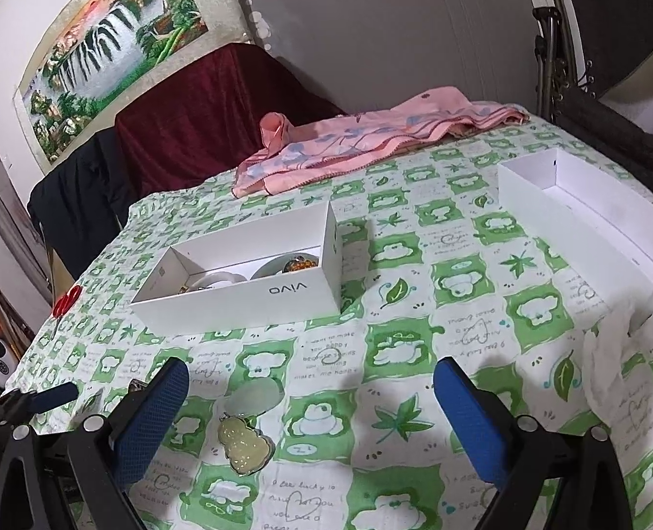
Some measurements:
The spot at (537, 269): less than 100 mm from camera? no
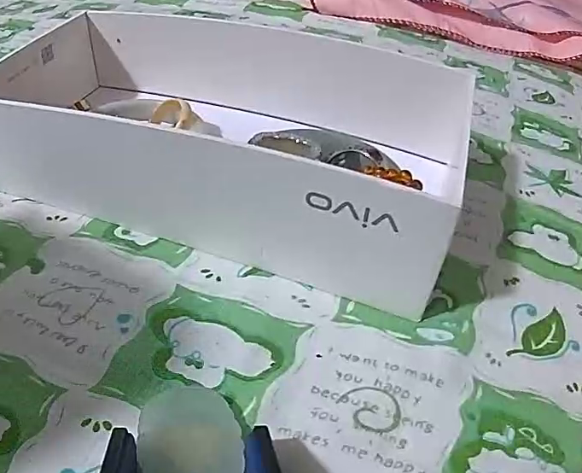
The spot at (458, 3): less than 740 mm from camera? yes
